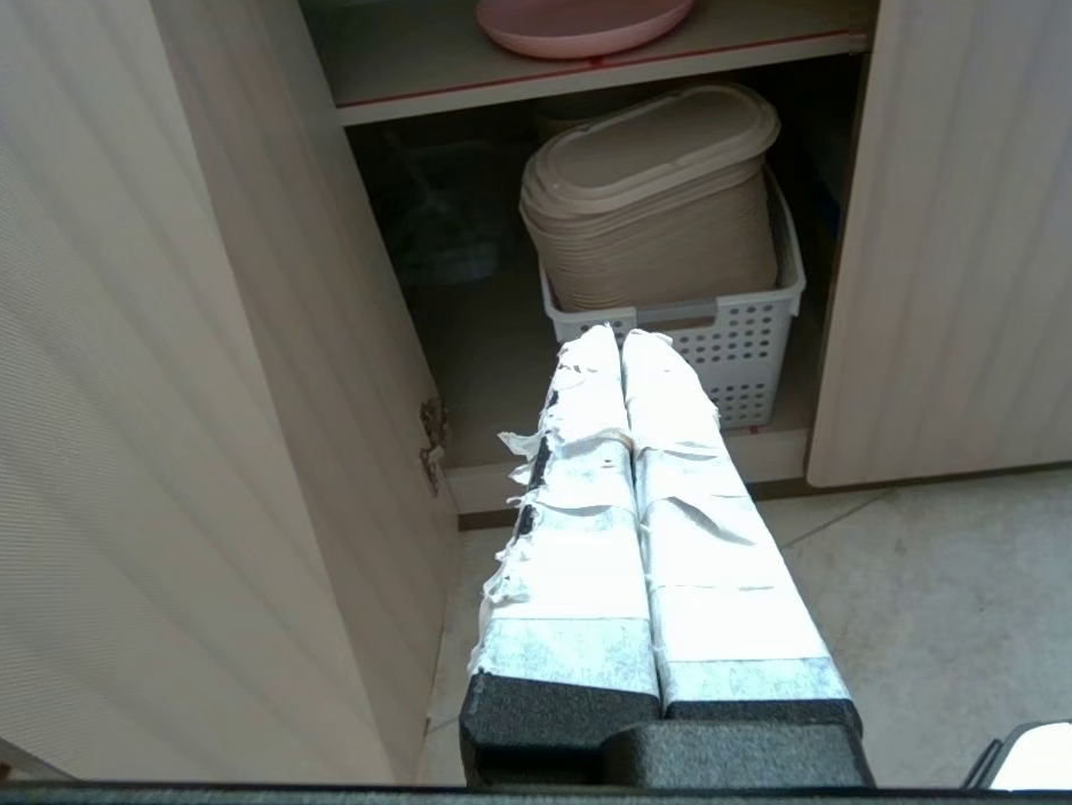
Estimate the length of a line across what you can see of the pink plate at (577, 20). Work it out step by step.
Actual size: about 18.2 cm
Edge pixels: (477, 20), (681, 20)
Size in pixels = 681 - 477 = 204 px
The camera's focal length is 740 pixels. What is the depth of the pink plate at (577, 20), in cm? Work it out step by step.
Depth = focal length * actual size / size in pixels = 740 * 18.2 / 204 = 66.0 cm
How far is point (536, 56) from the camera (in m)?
0.619
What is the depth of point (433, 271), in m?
1.122
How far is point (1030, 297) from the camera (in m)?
0.643
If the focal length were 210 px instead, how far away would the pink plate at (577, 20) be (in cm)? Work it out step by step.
Depth = focal length * actual size / size in pixels = 210 * 18.2 / 204 = 18.7 cm
